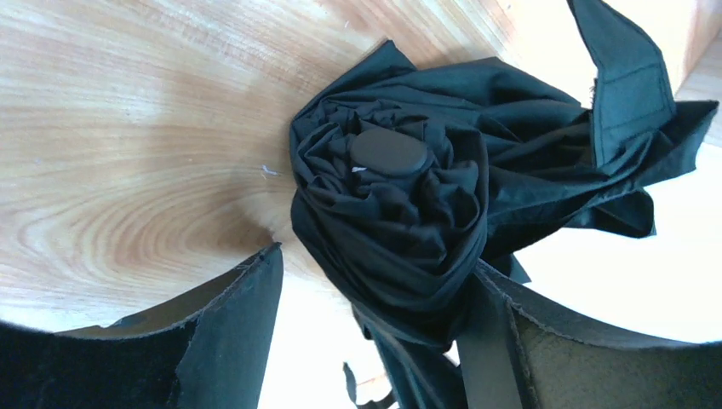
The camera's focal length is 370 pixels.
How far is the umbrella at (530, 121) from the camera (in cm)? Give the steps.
Real size ≈ 12.2 cm
Opposite edges: (344, 294), (635, 25)
Size in pixels = √((635 − 344)² + (294 − 25)²) = 396 px
Distance from the camera = focal length × real size / size in pixels = 370 × 12.2 / 396 = 11.4 cm
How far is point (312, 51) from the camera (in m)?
0.12
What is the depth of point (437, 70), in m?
0.15
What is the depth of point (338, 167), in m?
0.12
